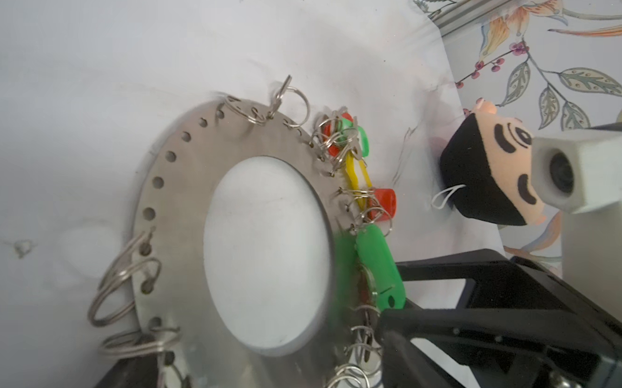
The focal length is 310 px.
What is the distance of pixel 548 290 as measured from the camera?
0.569 ft

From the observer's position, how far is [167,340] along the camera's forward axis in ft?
0.340

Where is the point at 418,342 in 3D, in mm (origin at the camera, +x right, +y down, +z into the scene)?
(74, 99, 243)

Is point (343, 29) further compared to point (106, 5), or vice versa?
point (343, 29)

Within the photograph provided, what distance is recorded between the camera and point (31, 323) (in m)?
0.077

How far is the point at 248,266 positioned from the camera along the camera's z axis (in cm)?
13.9

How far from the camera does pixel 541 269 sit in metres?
0.207

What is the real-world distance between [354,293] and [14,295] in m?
0.157

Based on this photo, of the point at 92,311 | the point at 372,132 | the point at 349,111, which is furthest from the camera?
the point at 372,132

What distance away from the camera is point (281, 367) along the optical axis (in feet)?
0.461

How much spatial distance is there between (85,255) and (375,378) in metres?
0.168

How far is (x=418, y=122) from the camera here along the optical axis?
0.374 metres

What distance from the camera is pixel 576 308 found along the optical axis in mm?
161

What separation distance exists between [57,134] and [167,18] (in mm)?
72

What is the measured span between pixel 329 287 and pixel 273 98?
0.346 feet

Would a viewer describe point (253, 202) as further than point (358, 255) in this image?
No

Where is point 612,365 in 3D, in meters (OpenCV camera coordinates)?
(0.108, 0.058, 0.133)

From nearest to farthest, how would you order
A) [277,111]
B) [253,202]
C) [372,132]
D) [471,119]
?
[253,202] → [277,111] → [372,132] → [471,119]

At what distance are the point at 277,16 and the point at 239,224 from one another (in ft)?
0.445

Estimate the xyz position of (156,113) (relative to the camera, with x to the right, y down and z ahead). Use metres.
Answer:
(-0.062, -0.030, 0.117)

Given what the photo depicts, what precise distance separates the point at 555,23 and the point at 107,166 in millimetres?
722

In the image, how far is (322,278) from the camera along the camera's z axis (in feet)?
0.585

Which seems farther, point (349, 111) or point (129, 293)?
point (349, 111)
